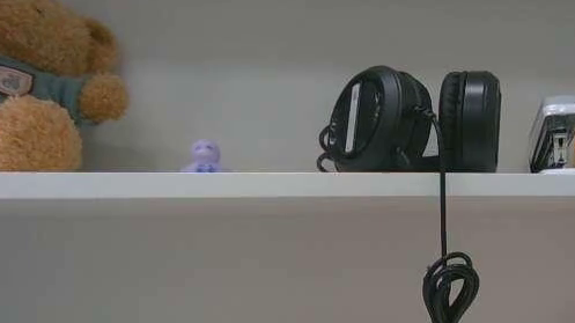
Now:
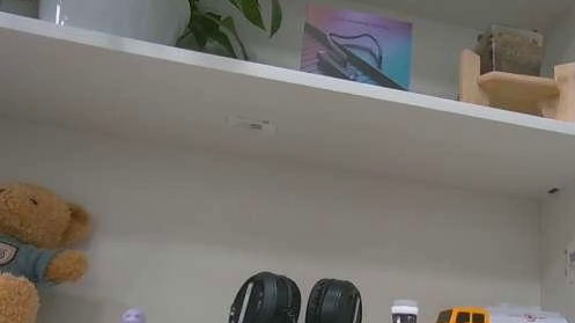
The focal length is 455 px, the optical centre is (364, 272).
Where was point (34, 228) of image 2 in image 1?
[47, 48]
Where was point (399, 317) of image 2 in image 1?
[555, 121]
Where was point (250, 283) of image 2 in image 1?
[356, 84]
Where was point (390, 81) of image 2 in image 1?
out of view
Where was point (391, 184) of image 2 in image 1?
out of view
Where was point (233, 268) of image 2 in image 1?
[305, 94]
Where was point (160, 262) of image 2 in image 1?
[214, 94]
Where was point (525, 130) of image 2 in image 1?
out of view
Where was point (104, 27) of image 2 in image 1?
out of view
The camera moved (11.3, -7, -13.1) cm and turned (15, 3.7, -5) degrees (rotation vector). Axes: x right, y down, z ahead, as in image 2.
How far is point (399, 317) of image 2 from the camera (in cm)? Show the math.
In image 1: (555, 121)
Lens distortion: small
Corrected for the turn = (555, 121) rotated by (-15, -3.7, 5) degrees = (520, 262)
Shift in x = 520 - 399 = 121 px
Pixels from centre = 520 - 364 = 156 px
Depth = (focal length · move right - pixels from centre · move ahead) / shift = (455 · 11.3 - 156 · (-13.1)) / 121 = (5141.5 - (-2043.6)) / 121 = 7185.1 / 121 = 59.4 cm
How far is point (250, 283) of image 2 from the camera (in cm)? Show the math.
In image 1: (356, 84)
Lens distortion: small
Corrected for the turn = (356, 84) rotated by (-15, -3.7, 5) degrees = (338, 211)
Shift in x = 338 - 250 = 88 px
Pixels from centre = 338 - 364 = -26 px
Depth = (focal length · move right - pixels from centre · move ahead) / shift = (455 · 11.3 - (-26) · (-13.1)) / 88 = (5141.5 - 340.6) / 88 = 4800.9 / 88 = 54.6 cm
